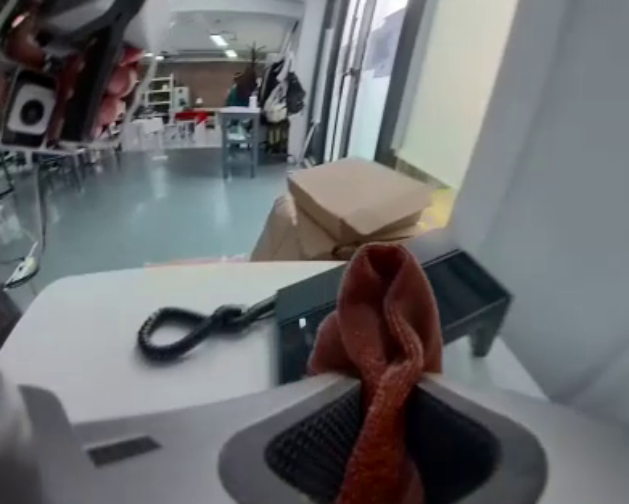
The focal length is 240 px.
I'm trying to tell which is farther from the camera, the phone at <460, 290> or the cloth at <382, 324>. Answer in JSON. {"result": "phone"}
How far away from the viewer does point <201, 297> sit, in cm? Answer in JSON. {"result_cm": 27.2}
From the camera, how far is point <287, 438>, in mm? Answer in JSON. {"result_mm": 61}
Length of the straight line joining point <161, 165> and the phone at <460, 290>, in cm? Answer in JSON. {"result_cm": 391.6}
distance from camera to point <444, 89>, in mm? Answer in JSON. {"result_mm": 796}
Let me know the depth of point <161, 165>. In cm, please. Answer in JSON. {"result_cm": 314.6}
